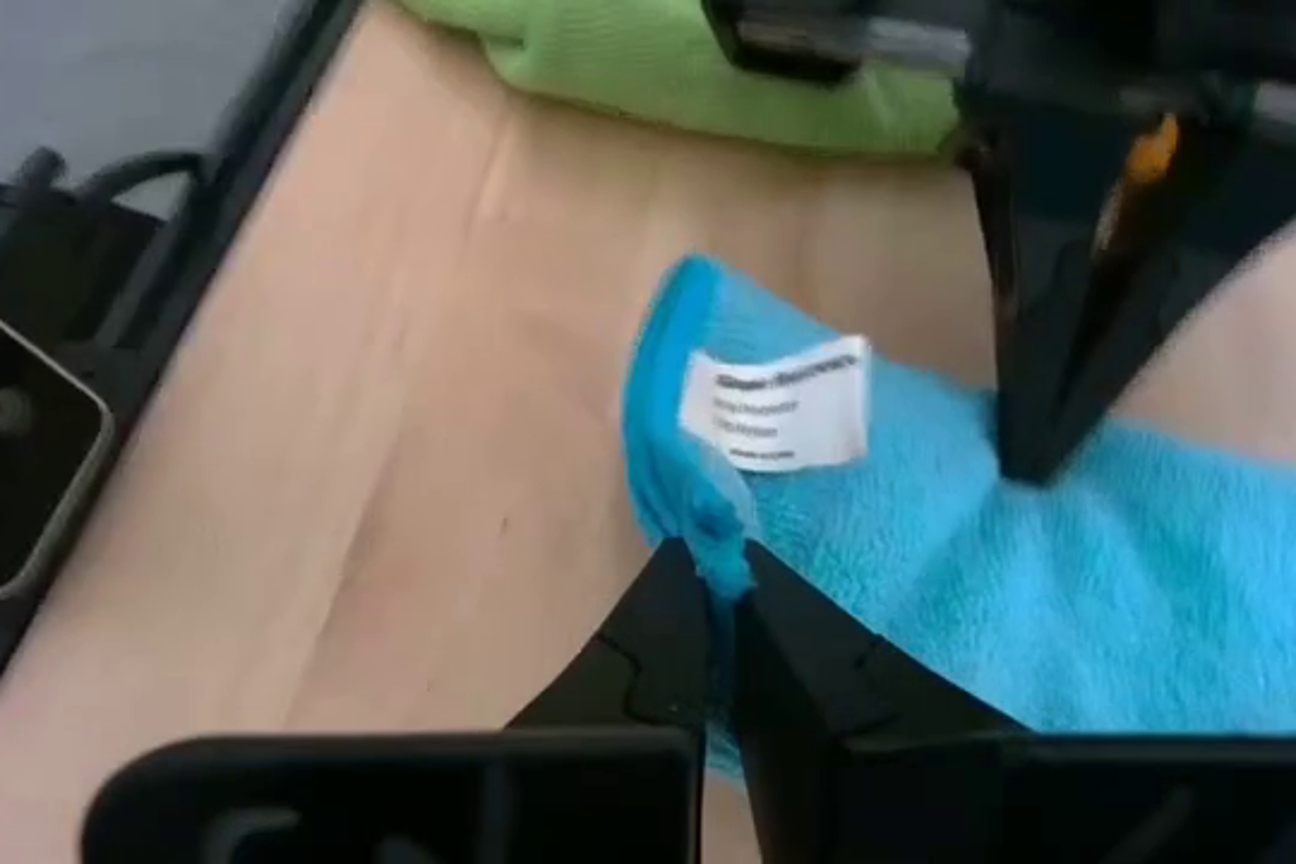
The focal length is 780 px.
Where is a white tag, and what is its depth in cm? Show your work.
Location: (778, 411)
Edges: (771, 364), (783, 472)
Size in pixels = √((783 − 771)² + (472 − 364)²) = 109 px
True size ≈ 2.2 cm
Distance from the camera = focal length × true size ÷ size in pixels = 780 × 2.2 ÷ 109 = 15.7 cm
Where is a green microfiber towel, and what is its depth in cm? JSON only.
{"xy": [622, 56], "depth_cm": 20.0}
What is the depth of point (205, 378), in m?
0.178
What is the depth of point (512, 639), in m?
0.156
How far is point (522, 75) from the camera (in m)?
0.210
